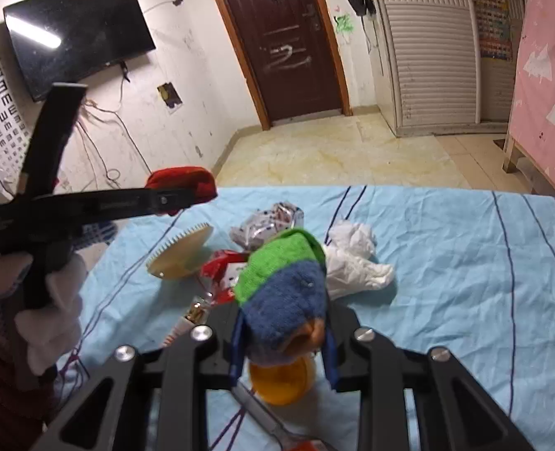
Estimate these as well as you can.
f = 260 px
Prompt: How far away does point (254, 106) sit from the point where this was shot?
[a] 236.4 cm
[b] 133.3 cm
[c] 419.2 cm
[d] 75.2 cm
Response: a

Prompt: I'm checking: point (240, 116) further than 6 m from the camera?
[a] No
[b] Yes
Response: a

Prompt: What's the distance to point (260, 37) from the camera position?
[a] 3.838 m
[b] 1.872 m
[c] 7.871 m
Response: b

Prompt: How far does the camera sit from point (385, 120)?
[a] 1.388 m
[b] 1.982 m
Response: b

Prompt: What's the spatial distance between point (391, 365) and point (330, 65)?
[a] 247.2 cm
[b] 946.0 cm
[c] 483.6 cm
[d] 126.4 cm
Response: a

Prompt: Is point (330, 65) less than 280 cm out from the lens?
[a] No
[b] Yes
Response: b

